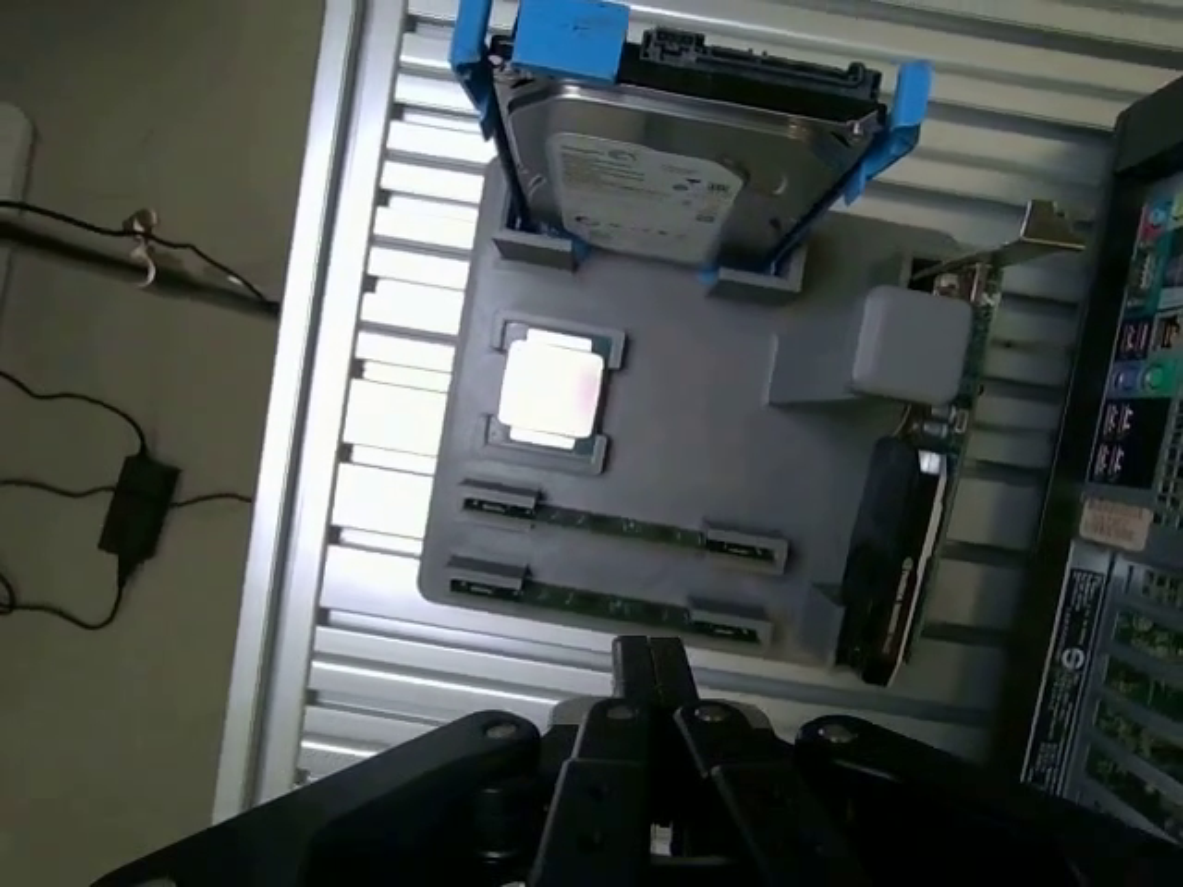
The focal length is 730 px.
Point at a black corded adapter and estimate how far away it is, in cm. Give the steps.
Location: (145, 485)
Edges: (118, 574), (154, 459)
Apparent span = √((154 - 118)² + (574 - 459)²) = 121 px
True span ≈ 20.5 cm
Depth = focal length · true span / apparent span = 730 · 20.5 / 121 = 123.7 cm
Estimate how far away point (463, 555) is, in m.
0.33
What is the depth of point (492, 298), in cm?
32.9
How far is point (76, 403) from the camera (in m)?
1.18
